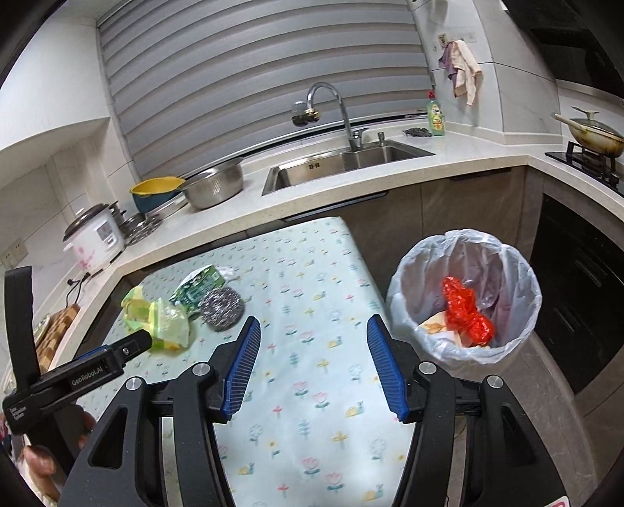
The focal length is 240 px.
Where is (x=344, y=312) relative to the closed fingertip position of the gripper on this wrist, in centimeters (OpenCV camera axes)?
(4.2, 3.5, 20.8)

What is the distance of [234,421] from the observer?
23.4 cm

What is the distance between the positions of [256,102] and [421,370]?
119.9cm

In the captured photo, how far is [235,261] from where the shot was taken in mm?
551

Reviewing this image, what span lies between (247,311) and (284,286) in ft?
0.257

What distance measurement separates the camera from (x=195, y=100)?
86.5cm

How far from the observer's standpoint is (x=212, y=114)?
0.922 metres

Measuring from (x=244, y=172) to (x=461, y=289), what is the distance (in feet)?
3.408

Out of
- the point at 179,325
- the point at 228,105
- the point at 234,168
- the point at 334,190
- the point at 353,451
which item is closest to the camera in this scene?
the point at 353,451

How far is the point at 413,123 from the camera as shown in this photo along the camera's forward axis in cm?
101.6

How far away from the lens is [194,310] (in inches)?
16.07

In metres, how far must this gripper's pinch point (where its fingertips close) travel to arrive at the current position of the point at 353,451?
0.160

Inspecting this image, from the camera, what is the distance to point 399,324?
0.306 meters

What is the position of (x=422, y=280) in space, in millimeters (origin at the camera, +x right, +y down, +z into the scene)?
(202, 35, 420)

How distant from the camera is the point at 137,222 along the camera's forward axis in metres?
0.916

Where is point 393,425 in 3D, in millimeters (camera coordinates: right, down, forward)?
(79, 162, 191)

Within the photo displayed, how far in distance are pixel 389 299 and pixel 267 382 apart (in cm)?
21.5

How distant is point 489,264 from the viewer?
36.6 cm

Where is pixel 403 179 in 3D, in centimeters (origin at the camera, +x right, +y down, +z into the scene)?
(23.8, -22.0, 58.7)

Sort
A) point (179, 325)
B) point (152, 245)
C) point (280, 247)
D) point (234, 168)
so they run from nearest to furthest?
point (179, 325) → point (280, 247) → point (152, 245) → point (234, 168)

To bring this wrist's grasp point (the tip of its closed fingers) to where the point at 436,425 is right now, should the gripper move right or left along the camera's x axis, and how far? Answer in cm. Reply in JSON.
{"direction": "right", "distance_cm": 3.4}

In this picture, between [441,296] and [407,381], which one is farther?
[441,296]

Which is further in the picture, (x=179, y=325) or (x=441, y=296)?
(x=441, y=296)

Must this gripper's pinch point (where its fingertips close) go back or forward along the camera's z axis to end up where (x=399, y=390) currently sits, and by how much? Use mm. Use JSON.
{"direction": "back", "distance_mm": 58}

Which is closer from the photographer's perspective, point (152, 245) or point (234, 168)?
point (152, 245)

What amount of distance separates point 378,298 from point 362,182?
0.349 metres

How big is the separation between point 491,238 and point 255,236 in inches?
21.90
